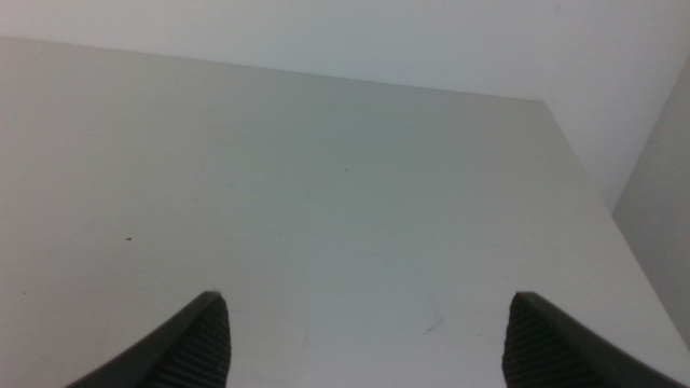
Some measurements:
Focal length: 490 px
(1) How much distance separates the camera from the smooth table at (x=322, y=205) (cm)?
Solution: 39.6 cm
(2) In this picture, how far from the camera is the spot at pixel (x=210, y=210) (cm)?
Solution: 37.6 cm
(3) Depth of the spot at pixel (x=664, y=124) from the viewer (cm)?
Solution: 61.5 cm
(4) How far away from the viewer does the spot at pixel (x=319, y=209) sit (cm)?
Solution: 39.2 cm
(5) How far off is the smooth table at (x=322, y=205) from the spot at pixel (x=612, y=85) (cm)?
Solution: 43.6 cm
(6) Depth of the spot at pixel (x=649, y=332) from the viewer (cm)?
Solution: 31.8 cm
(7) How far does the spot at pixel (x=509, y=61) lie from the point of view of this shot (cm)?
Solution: 60.3 cm
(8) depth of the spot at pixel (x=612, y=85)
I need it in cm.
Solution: 61.0 cm
